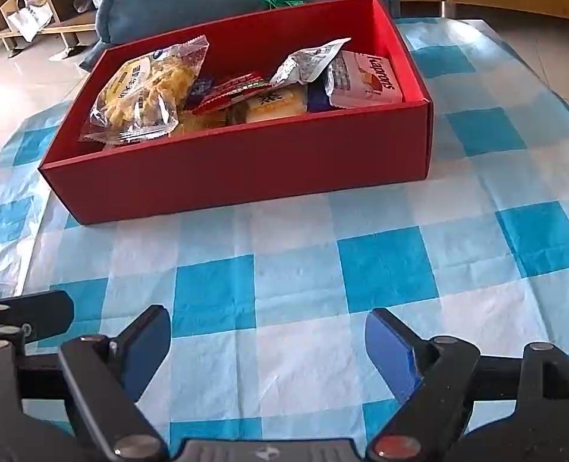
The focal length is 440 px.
Input: How far off is pixel (296, 265) from whoever took this picture? Tell me briefly.
Output: Looking through the camera, pixel (296, 265) is about 11.3 inches away.
Input: If I'm looking through this camera, how far away is pixel (247, 288)? Tell me briefly.
Output: The z-distance from the camera to pixel (247, 288) is 11.2 inches.
Input: Give me the range from the camera to pixel (423, 333). Answer in a sentence.
Output: The distance from the camera to pixel (423, 333) comes out to 9.6 inches.
Input: How far is pixel (296, 265) away from pixel (549, 64)? Answer in a sentence.
Output: The direct distance between pixel (296, 265) and pixel (549, 64) works out to 35.9 inches.
Input: what's the real distance pixel (380, 269) to pixel (236, 326)
Tell me briefly.
Output: The distance from pixel (380, 269) to pixel (236, 326) is 3.8 inches.
Input: What's the distance between pixel (247, 288) and pixel (408, 112)? Tell me briefly.
Output: Straight-line distance, pixel (247, 288) to pixel (408, 112): 6.0 inches.
Input: As seen in the photo, which lies farther from the camera: pixel (549, 64) or pixel (380, 269)? Answer in a sentence.
Output: Of pixel (549, 64) and pixel (380, 269), the one farther from the camera is pixel (549, 64).
Input: depth of pixel (408, 112)
Tell me briefly.
Output: The camera is separated from pixel (408, 112) by 10.4 inches.
